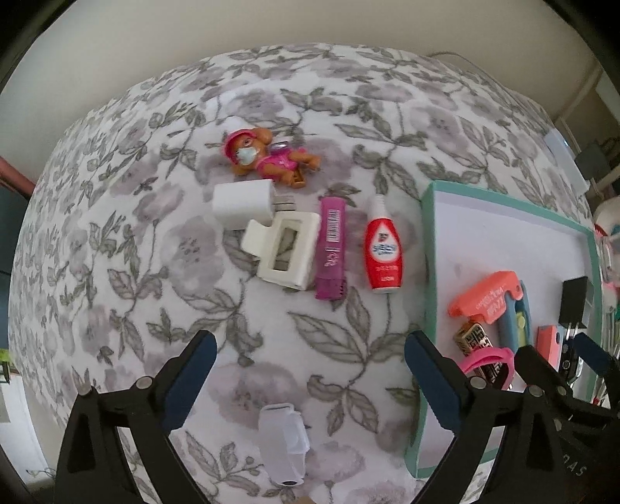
Question: Which way, right or left in the image, would the white clip at x=261, y=240 be shoved if the red-and-white bottle at x=382, y=242 were pushed straight into it?
Answer: left

Question: Suppose someone exchanges the positions of the red-and-white bottle at x=382, y=242 and the white clip at x=261, y=240; where would the white clip at x=261, y=240 sit relative to the red-and-white bottle at x=382, y=242 in the photo, left or right?
Answer: right

